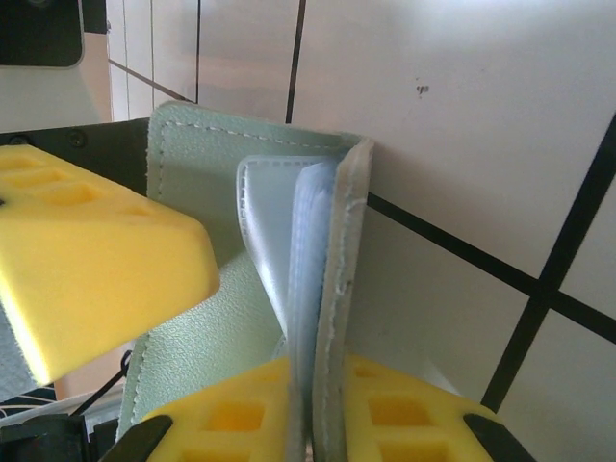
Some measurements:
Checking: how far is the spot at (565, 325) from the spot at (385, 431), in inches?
1.6 inches

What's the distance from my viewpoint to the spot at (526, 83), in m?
0.071 meters

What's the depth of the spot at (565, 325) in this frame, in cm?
7.1 centimeters

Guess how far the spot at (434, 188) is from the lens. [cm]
9.1 centimeters

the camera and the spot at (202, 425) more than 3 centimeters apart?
yes

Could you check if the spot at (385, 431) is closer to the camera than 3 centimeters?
no

